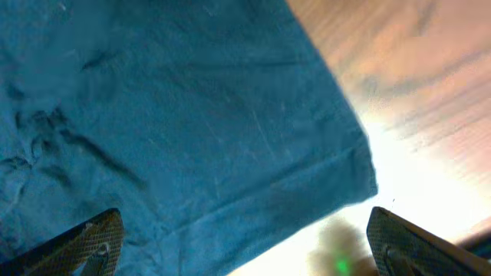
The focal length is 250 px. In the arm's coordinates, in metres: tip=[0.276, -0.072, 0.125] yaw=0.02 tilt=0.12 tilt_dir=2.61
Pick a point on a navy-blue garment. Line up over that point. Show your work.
Navy-blue garment: pixel (178, 121)
Going straight down, the gripper lands at: (259, 120)
Error right in the image ≈ -0.076 m
Error up in the image ≈ -0.004 m
Image right, in the arm's axes = (cos(yaw), sin(yaw)) = (cos(0.02), sin(0.02)) = (1.000, 0.020)
Image up, in the arm's axes = (-sin(yaw), cos(yaw)) = (-0.020, 1.000)
Move = error right × image right + error up × image up = -0.076 × (1.000, 0.020) + (-0.004) × (-0.020, 1.000) = (-0.076, -0.006) m
Goal = tip + move = (0.276, -0.072) + (-0.076, -0.006) = (0.200, -0.078) m
Length of the move = √((-0.076)² + (-0.006)²) = 0.076 m
Lined up before the move (within 0.02 m)? 0.076 ≥ 0.02, so no
